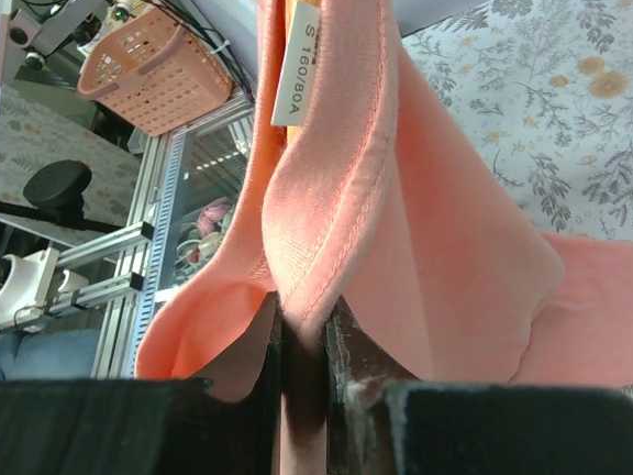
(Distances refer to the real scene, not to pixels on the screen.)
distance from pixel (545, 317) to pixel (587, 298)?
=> approx 4.3 cm
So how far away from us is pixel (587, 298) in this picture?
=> Close to 42.6 cm.
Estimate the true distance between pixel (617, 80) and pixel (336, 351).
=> Around 59.2 cm, point to point.
